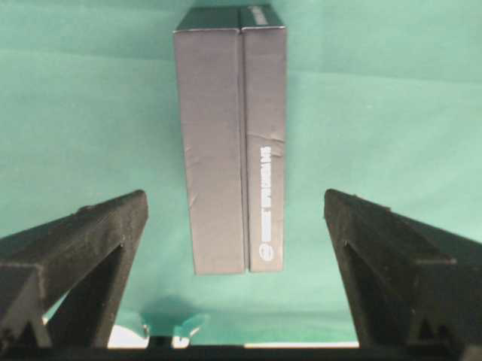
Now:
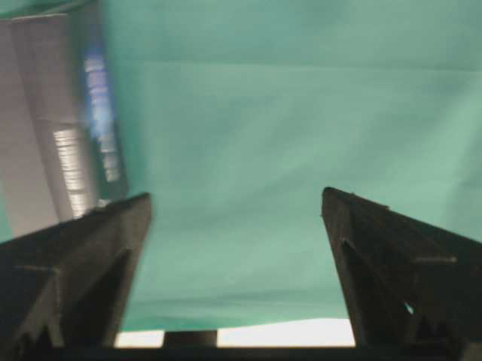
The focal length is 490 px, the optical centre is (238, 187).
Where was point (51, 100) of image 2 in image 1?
[265, 115]
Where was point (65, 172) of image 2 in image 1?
[263, 189]
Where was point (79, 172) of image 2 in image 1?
[277, 190]
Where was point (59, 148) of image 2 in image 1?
[262, 164]
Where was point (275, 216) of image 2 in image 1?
hidden
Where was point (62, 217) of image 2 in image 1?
[248, 235]
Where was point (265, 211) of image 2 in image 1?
hidden
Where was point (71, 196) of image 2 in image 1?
[264, 214]
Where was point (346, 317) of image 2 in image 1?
hidden
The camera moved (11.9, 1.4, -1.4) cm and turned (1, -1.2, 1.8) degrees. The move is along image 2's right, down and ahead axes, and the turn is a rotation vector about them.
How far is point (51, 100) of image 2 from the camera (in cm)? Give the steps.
Same point in image 1: (265, 115)
Lens distortion: small
With the camera's turn undone = (265, 115) rotated by (-1, 1.2, -1.8) degrees = (273, 123)
Disparity in x = 273 − 51 = 222 px
Pixels from centre = 273 − 238 = 35 px
Depth = (focal length × move right − pixels from centre × move ahead) ÷ disparity = (490 × 11.9 − 35 × (-1.4)) ÷ 222 = (5831 − (-49)) ÷ 222 = 5880 ÷ 222 = 26.5 cm
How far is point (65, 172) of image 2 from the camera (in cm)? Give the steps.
Same point in image 1: (263, 189)
Lens distortion: small
With the camera's turn undone = (263, 189) rotated by (-1, 1.2, -1.8) degrees = (273, 197)
Disparity in x = 273 − 65 = 208 px
Pixels from centre = 273 − 238 = 35 px
Depth = (focal length × move right − pixels from centre × move ahead) ÷ disparity = (490 × 11.9 − 35 × (-1.4)) ÷ 208 = (5831 − (-49)) ÷ 208 = 5880 ÷ 208 = 28.3 cm
